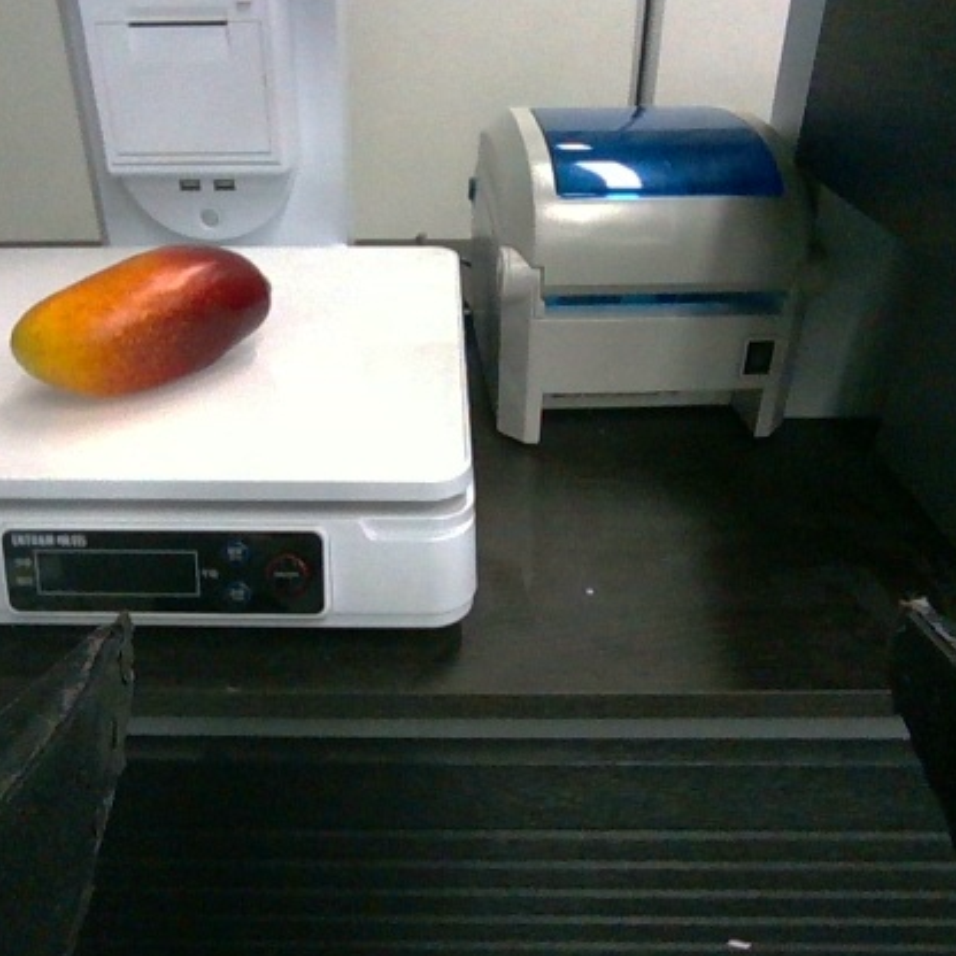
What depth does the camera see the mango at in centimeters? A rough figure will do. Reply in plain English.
The mango is at a depth of 40 centimetres.
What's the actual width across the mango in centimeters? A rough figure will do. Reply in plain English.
The mango is roughly 6 centimetres across.
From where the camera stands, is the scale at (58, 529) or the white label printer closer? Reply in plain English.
Comparing the scale at (58, 529) and the white label printer, the smaller distance from the camera belongs to the scale.
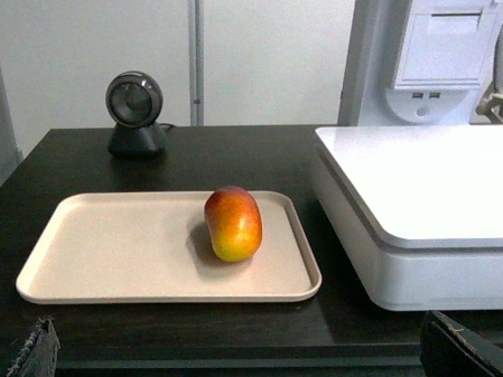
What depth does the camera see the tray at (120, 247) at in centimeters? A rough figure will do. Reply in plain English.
The tray at (120, 247) is at a depth of 51 centimetres.
